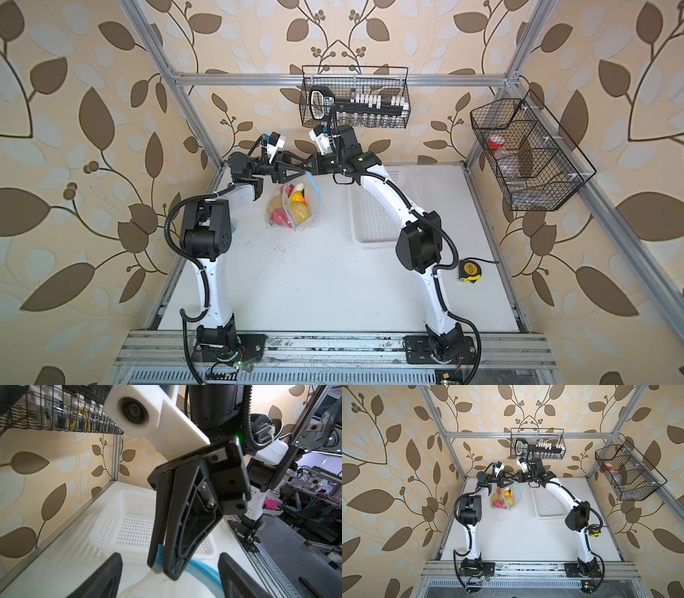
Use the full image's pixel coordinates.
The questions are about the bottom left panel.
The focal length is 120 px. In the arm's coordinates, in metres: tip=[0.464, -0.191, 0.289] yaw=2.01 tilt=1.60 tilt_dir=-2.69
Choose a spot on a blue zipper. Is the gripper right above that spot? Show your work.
Blue zipper: pixel (159, 550)
Going straight down, the gripper lands at: (169, 560)
Error right in the image ≈ -0.010 m
Error up in the image ≈ -0.003 m
Image right, in the arm's axes = (cos(yaw), sin(yaw)) = (cos(2.01), sin(2.01)) = (-0.425, 0.905)
Image up, in the arm's axes = (-sin(yaw), cos(yaw)) = (-0.905, -0.425)
Move = error right · image right + error up · image up = -0.010 · (-0.425, 0.905) + (-0.003) · (-0.905, -0.425) = (0.007, -0.008) m
Target = tip + move = (0.464, -0.191) + (0.007, -0.008) = (0.471, -0.199) m
Length of the move = √(0.007² + (-0.008)²) = 0.011 m
Lined up (within 0.02 m)? 0.011 < 0.02, so yes
